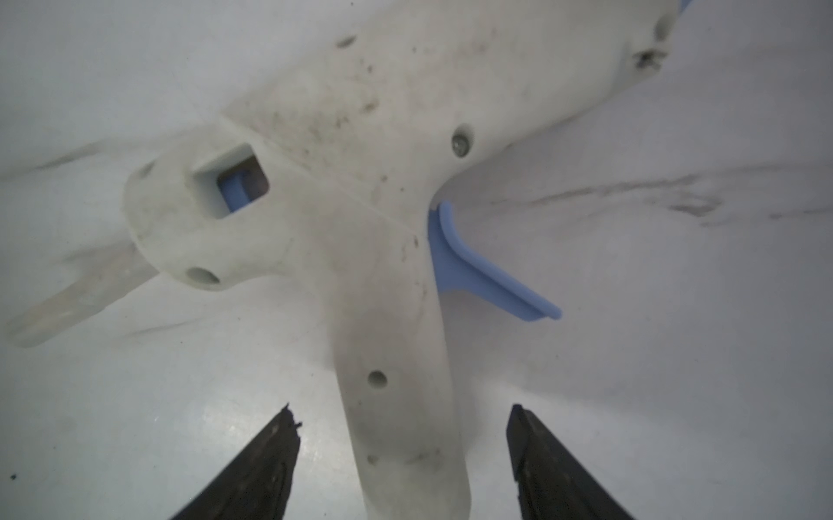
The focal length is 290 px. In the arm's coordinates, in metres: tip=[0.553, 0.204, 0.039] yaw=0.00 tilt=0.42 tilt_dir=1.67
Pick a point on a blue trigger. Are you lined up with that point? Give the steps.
Blue trigger: pixel (478, 270)
Spot straight below the gripper: (409, 399)
Gap right in the picture ≈ 0.021 m
Gap up in the picture ≈ 0.048 m
Picture right, in the arm's axes = (cos(yaw), sin(yaw)) = (cos(0.00), sin(0.00)) = (1.000, 0.000)
Picture up, in the arm's axes = (-sin(yaw), cos(yaw)) = (0.000, 1.000)
Move = gap right × picture right + gap up × picture up = 0.021 × (1.000, 0.000) + 0.048 × (0.000, 1.000) = (0.021, 0.048) m
Goal = tip + move = (0.553, 0.204) + (0.021, 0.048) = (0.574, 0.252) m
Length of the move = √(0.021² + 0.048²) = 0.052 m
Lined up (within 0.02 m)? 0.052 ≥ 0.02, so no
